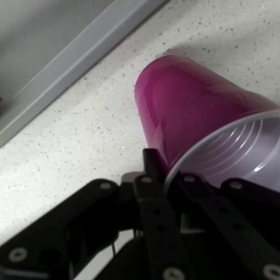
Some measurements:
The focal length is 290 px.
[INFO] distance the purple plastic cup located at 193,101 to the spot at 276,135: 5.9 cm
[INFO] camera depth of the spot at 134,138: 28.7 cm
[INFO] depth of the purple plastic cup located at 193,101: 15.0 cm
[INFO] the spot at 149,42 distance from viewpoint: 22.6 cm
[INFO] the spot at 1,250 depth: 8.4 cm
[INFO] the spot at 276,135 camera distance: 17.6 cm
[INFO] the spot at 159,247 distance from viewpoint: 8.2 cm
